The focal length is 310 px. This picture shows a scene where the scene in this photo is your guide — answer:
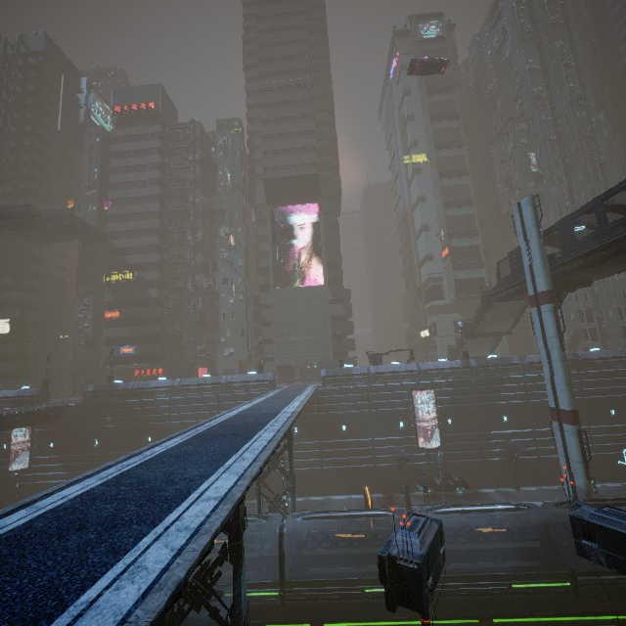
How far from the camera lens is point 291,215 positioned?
70125mm

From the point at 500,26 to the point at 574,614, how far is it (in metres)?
92.2

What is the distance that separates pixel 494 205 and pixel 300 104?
44.3m

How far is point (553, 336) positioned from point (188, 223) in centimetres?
5702

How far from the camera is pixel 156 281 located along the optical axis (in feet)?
169

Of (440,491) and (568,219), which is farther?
(440,491)

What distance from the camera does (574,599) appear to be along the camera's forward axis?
63.9ft

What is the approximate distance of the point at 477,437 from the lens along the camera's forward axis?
116 ft

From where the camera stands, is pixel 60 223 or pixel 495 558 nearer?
pixel 495 558

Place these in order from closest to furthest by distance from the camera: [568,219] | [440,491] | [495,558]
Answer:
[495,558], [568,219], [440,491]

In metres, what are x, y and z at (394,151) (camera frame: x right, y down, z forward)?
(20.21, -40.05, 77.44)

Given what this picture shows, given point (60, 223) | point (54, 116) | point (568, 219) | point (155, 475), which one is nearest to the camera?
point (155, 475)

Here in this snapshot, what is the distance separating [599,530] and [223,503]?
11446 millimetres

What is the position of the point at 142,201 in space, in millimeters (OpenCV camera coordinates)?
(-29328, -19244, 53781)

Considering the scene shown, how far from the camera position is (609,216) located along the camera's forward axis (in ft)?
173

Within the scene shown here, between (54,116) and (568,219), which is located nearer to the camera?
(568,219)

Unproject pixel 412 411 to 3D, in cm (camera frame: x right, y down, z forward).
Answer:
(1148, 1137, 3619)

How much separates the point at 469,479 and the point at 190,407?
109 feet

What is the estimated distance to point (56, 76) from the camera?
6525 centimetres

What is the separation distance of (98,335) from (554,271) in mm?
62948

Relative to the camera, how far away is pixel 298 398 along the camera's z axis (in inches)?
990

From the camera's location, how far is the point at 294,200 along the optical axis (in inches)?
2088

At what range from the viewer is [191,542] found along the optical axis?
4723 millimetres
